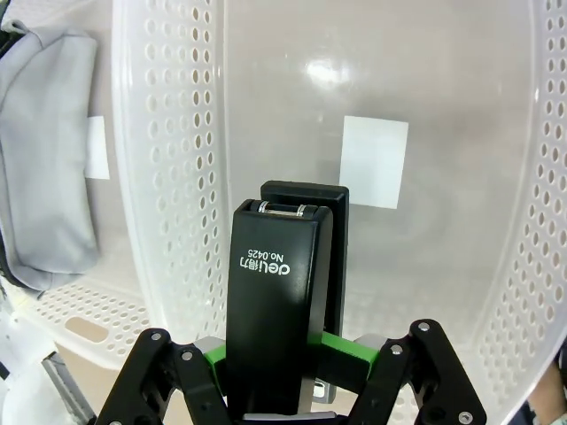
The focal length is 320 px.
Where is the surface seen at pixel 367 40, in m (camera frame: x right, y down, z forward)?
(0.044, -0.095, 0.149)

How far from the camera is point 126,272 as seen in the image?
259 mm

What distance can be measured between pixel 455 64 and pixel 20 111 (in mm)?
266

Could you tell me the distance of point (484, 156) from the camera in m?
0.153

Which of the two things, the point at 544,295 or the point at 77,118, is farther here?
the point at 77,118

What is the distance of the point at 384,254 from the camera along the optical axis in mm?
191

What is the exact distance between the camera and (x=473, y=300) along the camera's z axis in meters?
0.183

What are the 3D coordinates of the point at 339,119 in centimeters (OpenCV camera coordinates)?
(3.1, -5.5, 17.0)

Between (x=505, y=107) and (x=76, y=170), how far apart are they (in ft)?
0.971

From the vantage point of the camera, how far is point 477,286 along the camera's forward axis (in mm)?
179

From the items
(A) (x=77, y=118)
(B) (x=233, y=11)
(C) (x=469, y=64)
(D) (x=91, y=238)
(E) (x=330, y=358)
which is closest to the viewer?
(E) (x=330, y=358)

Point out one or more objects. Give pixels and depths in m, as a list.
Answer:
- white label [374, 161]: 0.173 m
- small black stapler [275, 302]: 0.094 m

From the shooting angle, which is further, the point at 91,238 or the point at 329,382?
the point at 91,238

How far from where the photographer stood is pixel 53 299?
252 millimetres

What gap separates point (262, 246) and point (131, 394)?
0.063 meters

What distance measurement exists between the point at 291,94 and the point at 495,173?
0.124 meters

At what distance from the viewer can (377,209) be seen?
183 mm

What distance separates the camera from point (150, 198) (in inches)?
5.49
